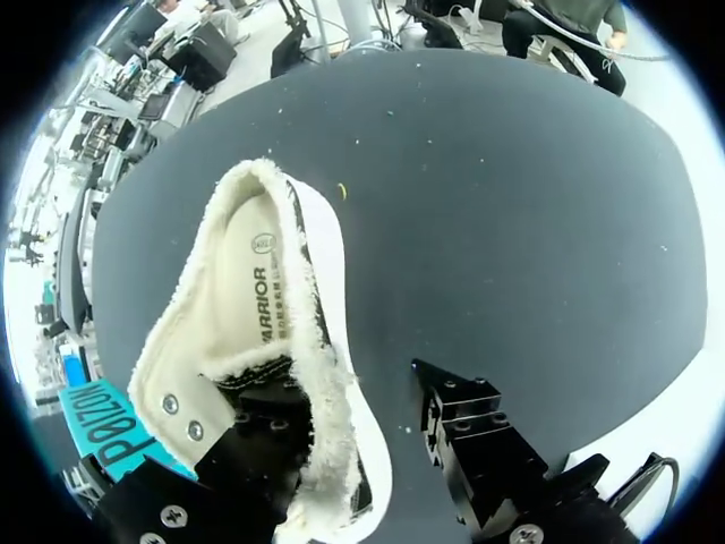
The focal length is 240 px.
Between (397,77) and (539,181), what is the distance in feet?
0.452

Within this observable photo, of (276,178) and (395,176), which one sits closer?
(276,178)

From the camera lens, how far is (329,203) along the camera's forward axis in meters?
0.144

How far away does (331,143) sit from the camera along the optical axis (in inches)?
5.78

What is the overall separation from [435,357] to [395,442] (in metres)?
0.068

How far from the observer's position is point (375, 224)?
0.141 meters

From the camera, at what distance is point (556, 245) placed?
0.126 m

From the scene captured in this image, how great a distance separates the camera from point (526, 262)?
12.9 cm

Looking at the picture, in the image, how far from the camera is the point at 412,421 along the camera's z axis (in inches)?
5.32

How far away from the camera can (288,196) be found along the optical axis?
0.102 metres

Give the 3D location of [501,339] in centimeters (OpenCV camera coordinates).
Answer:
(8.2, 3.8, 13.0)

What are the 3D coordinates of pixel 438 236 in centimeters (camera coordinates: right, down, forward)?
(4.1, -2.5, 13.7)

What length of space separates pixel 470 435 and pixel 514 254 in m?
0.112

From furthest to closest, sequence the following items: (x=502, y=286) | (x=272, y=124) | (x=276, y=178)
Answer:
(x=272, y=124), (x=502, y=286), (x=276, y=178)

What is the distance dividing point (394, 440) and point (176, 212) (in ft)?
0.868

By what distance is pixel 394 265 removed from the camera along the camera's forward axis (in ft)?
0.457

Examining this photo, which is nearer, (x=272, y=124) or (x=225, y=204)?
(x=225, y=204)

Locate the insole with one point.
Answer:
(250, 283)
